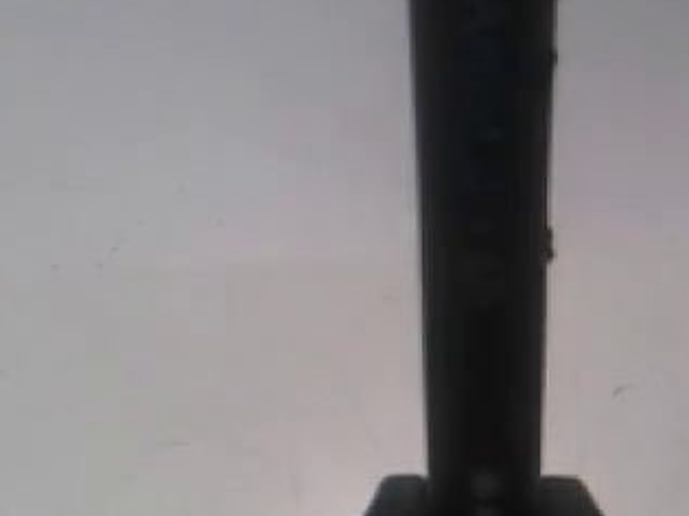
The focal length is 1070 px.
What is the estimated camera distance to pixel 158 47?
154mm

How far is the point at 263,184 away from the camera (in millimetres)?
161

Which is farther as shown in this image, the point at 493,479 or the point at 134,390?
the point at 134,390

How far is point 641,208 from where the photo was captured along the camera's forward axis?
14.1cm

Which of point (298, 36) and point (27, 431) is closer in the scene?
point (298, 36)

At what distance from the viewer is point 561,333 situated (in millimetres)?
158

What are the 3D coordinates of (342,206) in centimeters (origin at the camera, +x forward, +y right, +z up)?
(15.8, 0.0, 0.8)

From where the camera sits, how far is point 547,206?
143 millimetres

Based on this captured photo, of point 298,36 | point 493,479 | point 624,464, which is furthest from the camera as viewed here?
point 624,464

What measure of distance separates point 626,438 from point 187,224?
0.076 meters

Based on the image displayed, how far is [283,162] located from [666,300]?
0.191 feet

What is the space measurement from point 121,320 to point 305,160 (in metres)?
0.051

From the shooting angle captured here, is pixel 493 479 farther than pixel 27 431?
No

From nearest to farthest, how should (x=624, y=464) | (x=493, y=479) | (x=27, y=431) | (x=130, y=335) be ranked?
(x=493, y=479), (x=624, y=464), (x=130, y=335), (x=27, y=431)

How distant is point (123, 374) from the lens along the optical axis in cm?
19.6

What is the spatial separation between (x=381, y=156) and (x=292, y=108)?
1.4 centimetres

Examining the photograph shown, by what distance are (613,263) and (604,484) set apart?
0.045 m

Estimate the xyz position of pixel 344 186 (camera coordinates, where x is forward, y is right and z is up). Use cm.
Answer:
(15.6, 0.0, 1.0)

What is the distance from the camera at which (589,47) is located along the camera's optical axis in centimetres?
13.0

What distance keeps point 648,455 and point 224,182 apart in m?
0.078

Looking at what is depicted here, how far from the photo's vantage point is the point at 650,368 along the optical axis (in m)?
0.156

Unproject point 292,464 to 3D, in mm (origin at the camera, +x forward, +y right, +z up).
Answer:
(196, -9, -37)

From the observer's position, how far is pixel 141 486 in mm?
214
